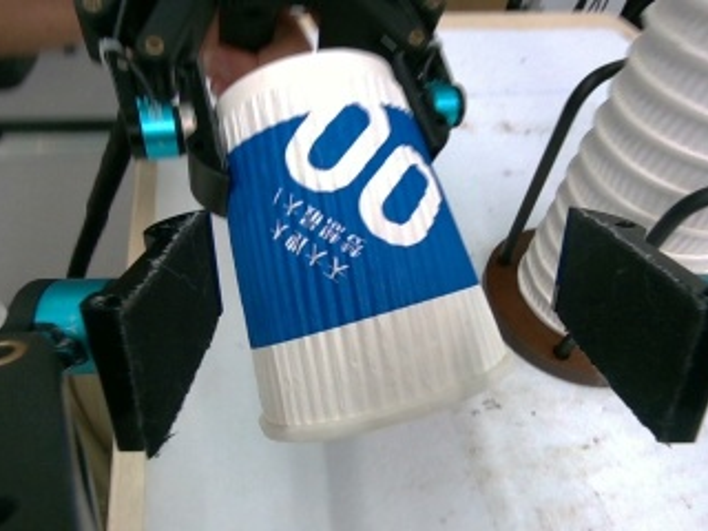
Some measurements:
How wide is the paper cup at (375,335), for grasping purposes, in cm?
Roughly 5.6 cm.

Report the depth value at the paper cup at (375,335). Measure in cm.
Roughly 10.7 cm.

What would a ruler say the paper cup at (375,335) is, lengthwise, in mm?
Roughly 91 mm.

